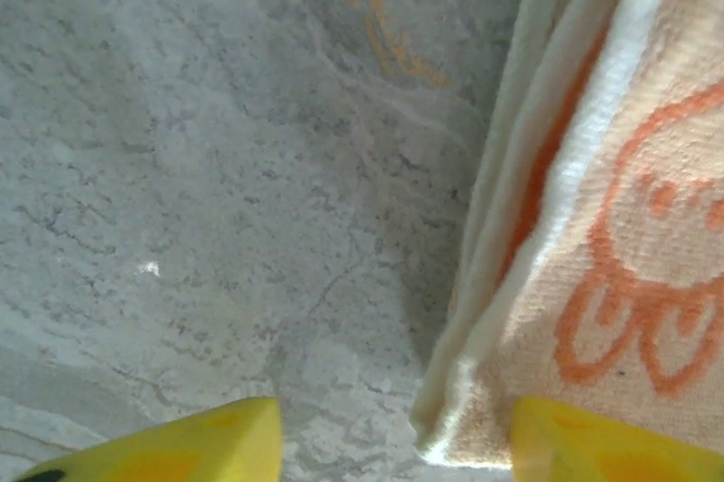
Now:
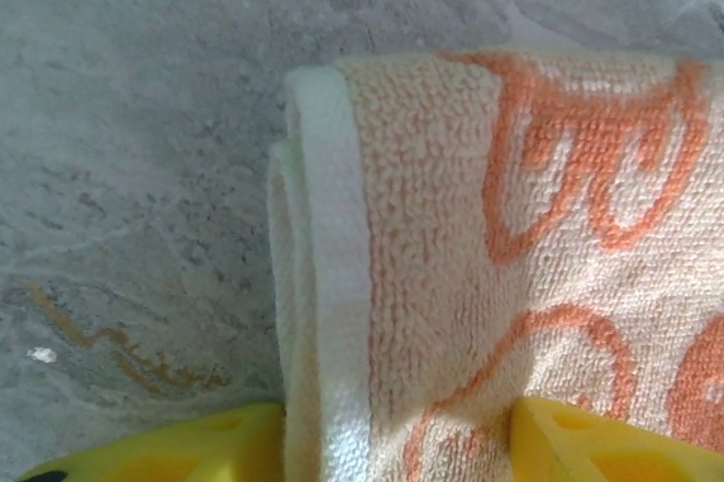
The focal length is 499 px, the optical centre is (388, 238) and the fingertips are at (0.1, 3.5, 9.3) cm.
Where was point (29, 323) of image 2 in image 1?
out of view
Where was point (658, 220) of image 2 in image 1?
out of view
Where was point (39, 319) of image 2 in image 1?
out of view
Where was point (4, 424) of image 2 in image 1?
[259, 54]
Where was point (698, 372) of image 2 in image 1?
out of view
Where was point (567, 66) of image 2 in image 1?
out of view
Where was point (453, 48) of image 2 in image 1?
out of view
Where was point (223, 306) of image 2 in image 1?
[467, 5]
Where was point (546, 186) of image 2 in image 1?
out of view
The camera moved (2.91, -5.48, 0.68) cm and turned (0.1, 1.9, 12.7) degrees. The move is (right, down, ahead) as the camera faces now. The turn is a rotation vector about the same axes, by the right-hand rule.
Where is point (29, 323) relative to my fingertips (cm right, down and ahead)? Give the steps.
Same point in image 1: out of view, so can't triangulate
Depth ≈ 7.4 cm
Right of the camera = (x - centre x) × depth / focal length = (29 - 388) × 7.4 / 499 = -5.3 cm
Down from the camera = (y - centre y) × depth / focal length = (323 - 238) × 7.4 / 499 = 1.3 cm
From the fingertips = (right, down, depth) - fingertips = (-5.3, 1.3, 7.4) - (0.1, 3.5, 9.3) = (-5.4, -2.2, -1.9) cm
Is that point where the fingertips would close? no
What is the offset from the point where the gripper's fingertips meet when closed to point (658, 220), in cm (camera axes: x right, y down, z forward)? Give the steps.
Same point in image 1: out of view, so can't triangulate
Depth ≈ 8.7 cm
Right of the camera = (x - centre x) × depth / focal length = (658 - 388) × 8.7 / 499 = 4.7 cm
Down from the camera = (y - centre y) × depth / focal length = (220 - 238) × 8.7 / 499 = -0.3 cm
From the fingertips = (right, down, depth) - fingertips = (4.7, -0.3, 8.7) - (0.1, 3.5, 9.3) = (4.6, -3.8, -0.6) cm
Is that point where the fingertips would close? no
